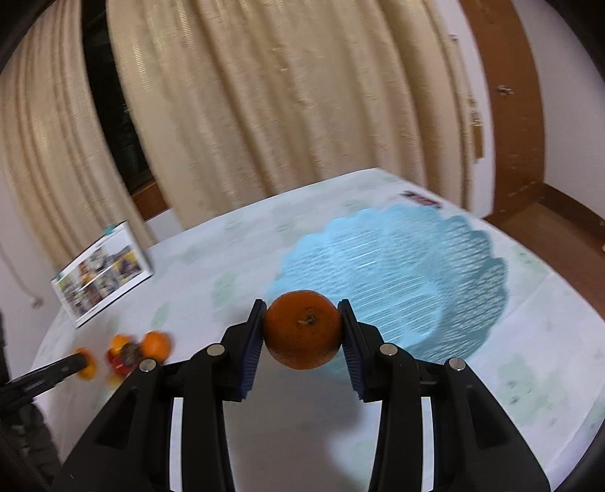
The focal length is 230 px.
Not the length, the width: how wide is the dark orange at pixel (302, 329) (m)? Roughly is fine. 0.04 meters
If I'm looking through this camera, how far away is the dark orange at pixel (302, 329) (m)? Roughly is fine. About 0.09 meters from the camera.
